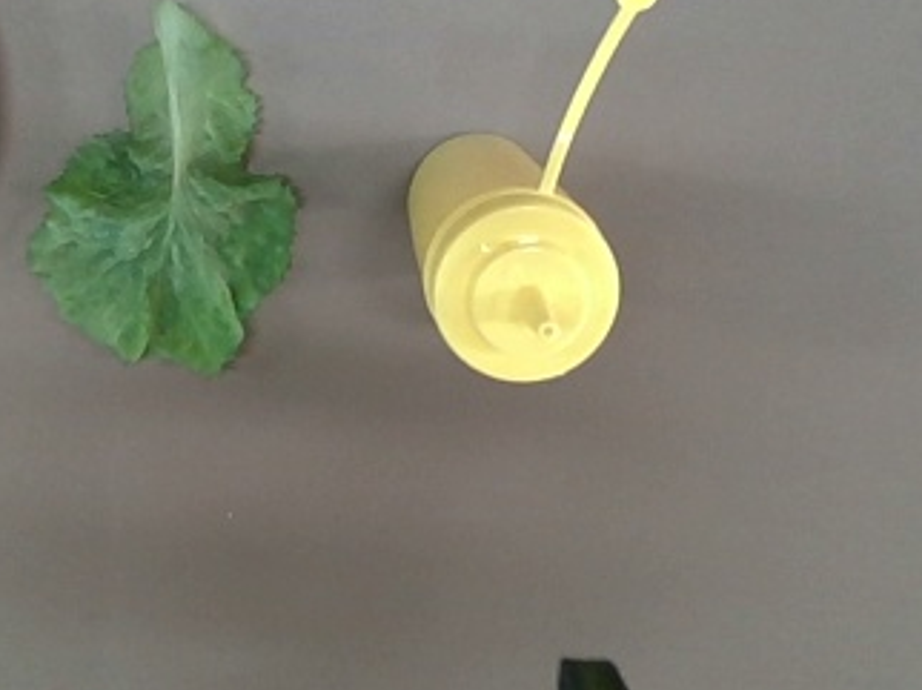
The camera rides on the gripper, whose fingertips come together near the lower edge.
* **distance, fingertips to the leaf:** 36.7cm
